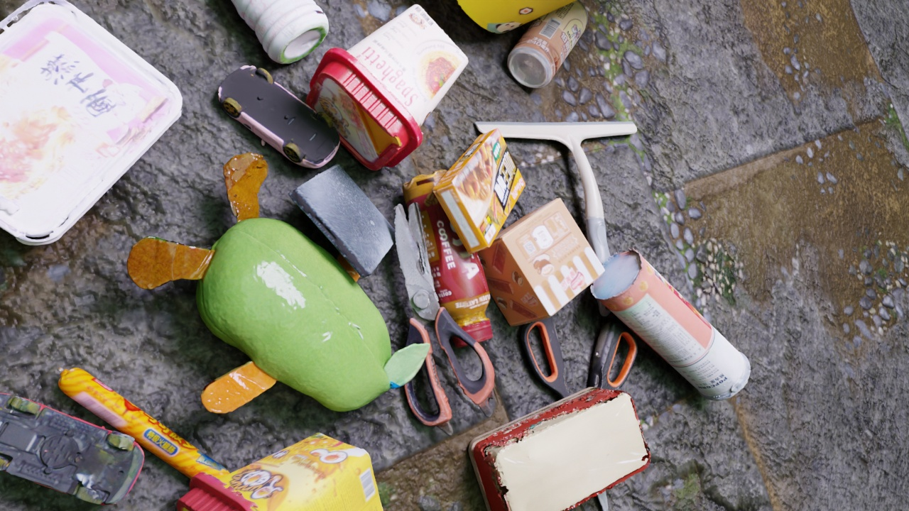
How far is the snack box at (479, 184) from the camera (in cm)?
67.0
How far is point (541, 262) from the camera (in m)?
0.655
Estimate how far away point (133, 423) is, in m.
0.506
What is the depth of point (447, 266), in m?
0.631
